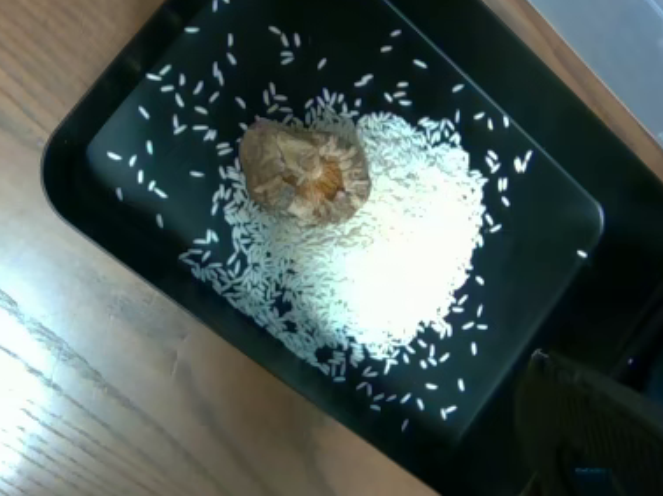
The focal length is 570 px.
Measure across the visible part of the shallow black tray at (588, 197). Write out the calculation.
True size ≈ 28.1 cm
Edges: (160, 10), (613, 356)
Apparent size = √((613 - 160)² + (356 - 10)²) = 570 px
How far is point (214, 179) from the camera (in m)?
0.268
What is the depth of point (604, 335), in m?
0.295
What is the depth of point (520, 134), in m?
0.305
